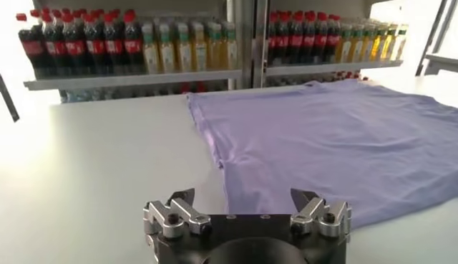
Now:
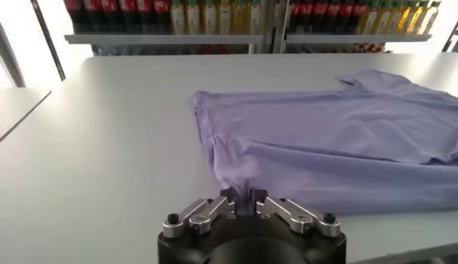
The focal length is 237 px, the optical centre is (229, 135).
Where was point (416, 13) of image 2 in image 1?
[386, 41]
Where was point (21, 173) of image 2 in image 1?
out of view
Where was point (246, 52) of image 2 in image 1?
[226, 87]
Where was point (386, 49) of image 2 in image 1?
[362, 75]
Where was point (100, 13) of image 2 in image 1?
[65, 57]
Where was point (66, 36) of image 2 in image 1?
[25, 83]
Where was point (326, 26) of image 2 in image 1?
[304, 57]
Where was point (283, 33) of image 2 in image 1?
[262, 66]
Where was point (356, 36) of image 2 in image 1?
[333, 64]
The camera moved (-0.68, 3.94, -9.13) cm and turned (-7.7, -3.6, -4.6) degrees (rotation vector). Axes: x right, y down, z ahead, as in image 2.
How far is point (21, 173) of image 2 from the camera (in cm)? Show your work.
Match in image 1: out of view, so can't triangulate
Depth ~ 28.4 cm
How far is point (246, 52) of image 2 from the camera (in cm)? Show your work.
Match in image 1: (226, 87)
Lens distortion: small
Corrected for the turn = (226, 87) rotated by (7.7, 3.6, 4.6) degrees = (246, 53)
Parallax in y = 53 - 52 = 1 px, too small to triangulate
Depth ~ 140.9 cm
